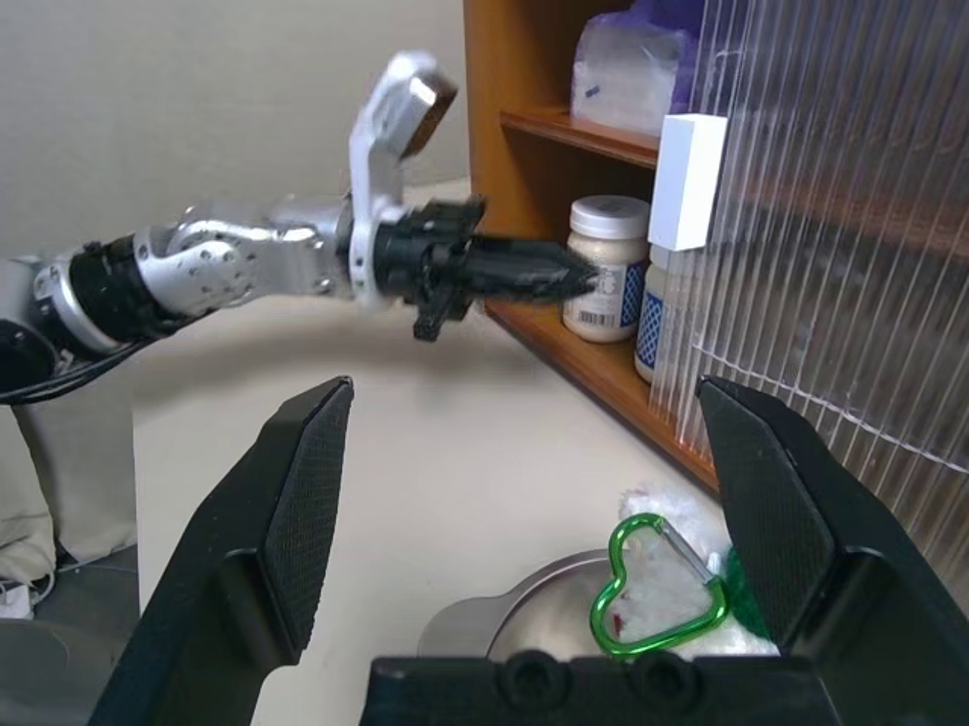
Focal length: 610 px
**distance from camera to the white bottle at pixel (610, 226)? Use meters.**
0.355

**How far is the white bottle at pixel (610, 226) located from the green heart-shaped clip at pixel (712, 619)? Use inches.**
9.4

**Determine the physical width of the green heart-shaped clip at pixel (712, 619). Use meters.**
0.041

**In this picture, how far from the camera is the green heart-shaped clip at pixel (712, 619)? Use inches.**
6.9

